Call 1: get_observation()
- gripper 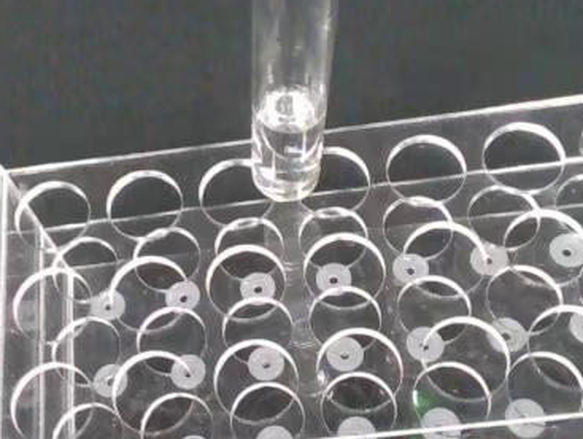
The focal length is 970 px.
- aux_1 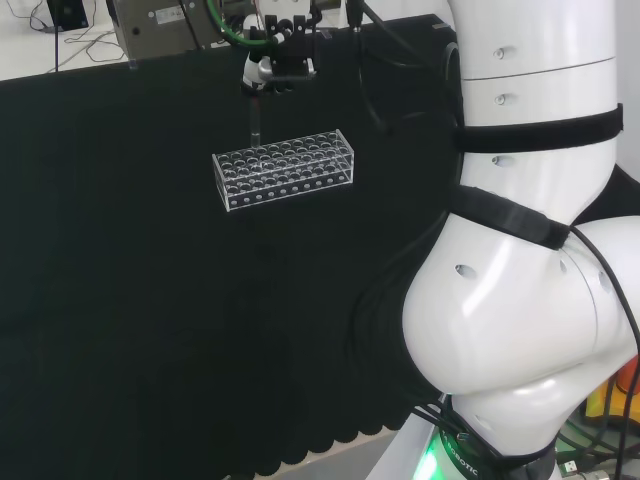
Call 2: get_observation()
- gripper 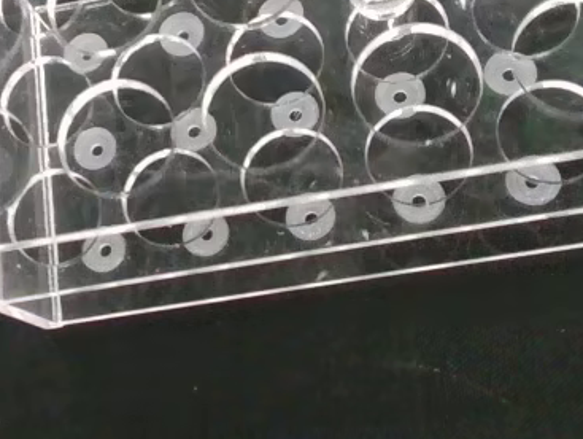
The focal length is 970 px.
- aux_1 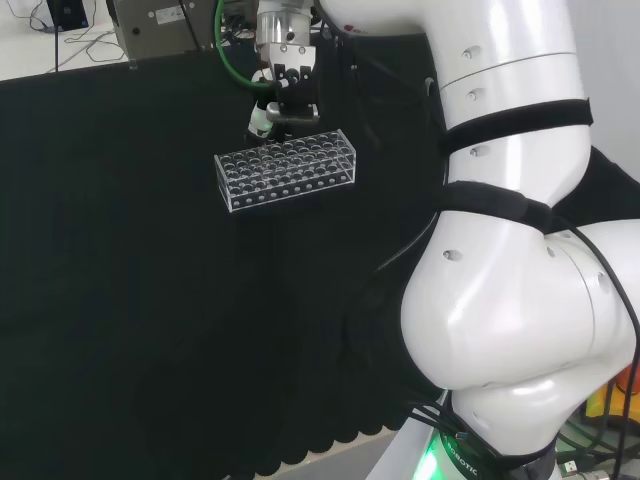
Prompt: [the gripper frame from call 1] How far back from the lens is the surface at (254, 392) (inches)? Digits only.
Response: 11.4

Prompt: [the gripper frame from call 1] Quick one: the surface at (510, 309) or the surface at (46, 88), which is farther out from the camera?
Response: surface at (46, 88)

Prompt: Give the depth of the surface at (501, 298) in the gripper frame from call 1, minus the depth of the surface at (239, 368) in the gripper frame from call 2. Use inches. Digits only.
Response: 3.4

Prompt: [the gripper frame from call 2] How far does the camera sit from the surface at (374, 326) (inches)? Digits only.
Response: 8.3

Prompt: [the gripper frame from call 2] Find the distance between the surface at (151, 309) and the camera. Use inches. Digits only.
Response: 8.5

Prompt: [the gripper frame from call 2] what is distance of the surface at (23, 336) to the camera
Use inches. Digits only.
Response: 8.6

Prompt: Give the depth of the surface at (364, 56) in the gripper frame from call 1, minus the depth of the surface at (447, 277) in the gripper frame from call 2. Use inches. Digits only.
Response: 5.2

